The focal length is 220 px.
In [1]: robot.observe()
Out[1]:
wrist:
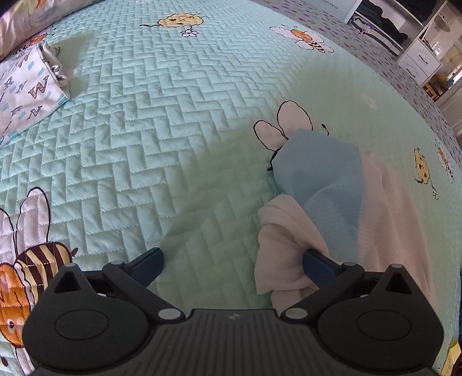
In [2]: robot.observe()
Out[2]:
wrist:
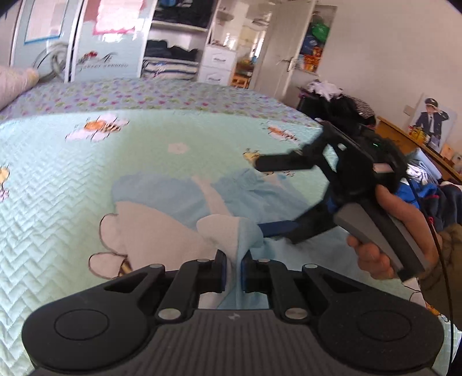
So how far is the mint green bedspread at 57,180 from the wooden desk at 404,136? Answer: 190.7 cm
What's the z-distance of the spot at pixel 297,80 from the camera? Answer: 244.1 cm
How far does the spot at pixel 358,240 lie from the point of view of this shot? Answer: 20.5 cm
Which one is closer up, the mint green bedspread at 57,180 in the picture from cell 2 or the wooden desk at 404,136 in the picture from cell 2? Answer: the mint green bedspread
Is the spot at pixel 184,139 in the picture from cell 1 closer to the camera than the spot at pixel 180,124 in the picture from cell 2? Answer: yep
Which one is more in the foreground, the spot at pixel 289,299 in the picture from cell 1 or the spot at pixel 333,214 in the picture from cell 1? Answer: the spot at pixel 289,299 in the picture from cell 1
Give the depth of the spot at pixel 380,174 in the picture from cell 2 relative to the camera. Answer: 18.7 cm
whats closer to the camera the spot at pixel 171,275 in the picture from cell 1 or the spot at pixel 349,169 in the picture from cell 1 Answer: the spot at pixel 171,275 in the picture from cell 1
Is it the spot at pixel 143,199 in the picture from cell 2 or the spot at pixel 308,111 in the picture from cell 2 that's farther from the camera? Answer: the spot at pixel 308,111 in the picture from cell 2
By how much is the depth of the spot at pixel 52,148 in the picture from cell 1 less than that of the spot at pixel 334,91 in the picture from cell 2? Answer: 171.2 cm
